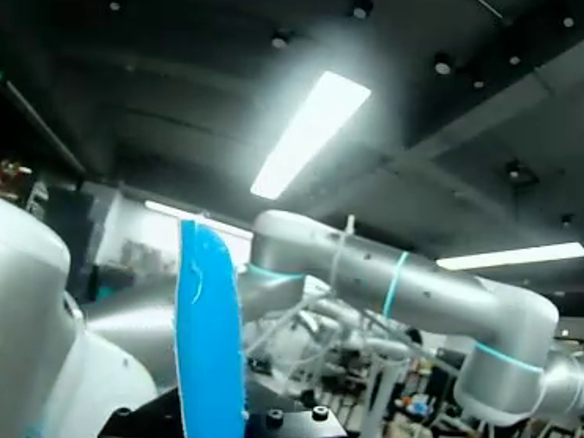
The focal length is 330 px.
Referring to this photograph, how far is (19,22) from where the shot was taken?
6.034 feet

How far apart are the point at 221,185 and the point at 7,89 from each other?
9.947 ft

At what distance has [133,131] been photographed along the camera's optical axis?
3546 millimetres

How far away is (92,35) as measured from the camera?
86.09 inches

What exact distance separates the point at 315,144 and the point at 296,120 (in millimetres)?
245

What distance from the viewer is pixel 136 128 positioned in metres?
3.489

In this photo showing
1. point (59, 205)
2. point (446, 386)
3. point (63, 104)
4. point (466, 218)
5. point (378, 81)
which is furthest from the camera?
point (466, 218)

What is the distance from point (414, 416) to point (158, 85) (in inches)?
135.46

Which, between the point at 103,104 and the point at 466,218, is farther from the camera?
the point at 466,218

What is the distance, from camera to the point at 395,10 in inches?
67.44

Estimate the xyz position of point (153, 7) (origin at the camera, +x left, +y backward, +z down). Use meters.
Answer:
(0.901, -1.948, -1.614)

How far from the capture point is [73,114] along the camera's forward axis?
10.190 ft

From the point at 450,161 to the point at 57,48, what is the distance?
3.826 metres

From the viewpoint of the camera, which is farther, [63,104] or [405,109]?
[63,104]

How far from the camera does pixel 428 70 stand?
2.073 metres

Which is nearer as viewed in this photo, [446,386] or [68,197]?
[68,197]

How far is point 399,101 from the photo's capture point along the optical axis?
96.54 inches

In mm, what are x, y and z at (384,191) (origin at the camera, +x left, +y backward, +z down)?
(-1043, -3623, -321)

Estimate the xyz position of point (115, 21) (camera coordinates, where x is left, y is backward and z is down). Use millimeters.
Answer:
(1283, -2062, -1661)

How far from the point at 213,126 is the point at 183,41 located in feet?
3.673

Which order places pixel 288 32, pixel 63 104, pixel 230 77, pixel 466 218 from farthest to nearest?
pixel 466 218
pixel 63 104
pixel 230 77
pixel 288 32

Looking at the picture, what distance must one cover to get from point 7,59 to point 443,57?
3.802 metres

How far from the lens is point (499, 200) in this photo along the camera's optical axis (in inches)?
123.65
